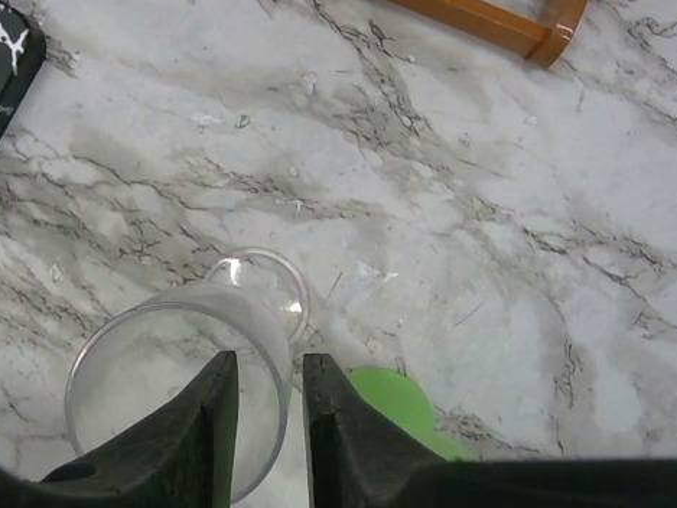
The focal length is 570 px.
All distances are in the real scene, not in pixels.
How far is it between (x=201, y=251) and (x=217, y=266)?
0.013 metres

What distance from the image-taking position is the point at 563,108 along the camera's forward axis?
0.348 metres

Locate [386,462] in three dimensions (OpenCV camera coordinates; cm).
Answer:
(0.6, 2.8, 7.6)

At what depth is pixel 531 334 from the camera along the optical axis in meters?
0.352

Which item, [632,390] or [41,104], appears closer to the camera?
[41,104]

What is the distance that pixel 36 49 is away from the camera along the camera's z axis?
1.040 feet

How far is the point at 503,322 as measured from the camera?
1.149ft

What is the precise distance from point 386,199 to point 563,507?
313 mm

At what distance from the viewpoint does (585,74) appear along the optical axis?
348mm

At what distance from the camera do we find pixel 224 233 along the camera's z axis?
337 mm

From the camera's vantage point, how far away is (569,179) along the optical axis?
34.9cm

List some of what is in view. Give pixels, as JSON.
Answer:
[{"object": "green wine glass", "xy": [396, 396]}]

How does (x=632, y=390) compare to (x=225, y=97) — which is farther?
(x=632, y=390)

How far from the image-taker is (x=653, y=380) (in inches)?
14.08

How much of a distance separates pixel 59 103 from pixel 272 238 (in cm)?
14.8

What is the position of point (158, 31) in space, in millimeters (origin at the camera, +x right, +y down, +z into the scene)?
(-105, -129, 330)

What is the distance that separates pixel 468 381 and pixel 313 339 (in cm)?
9.8
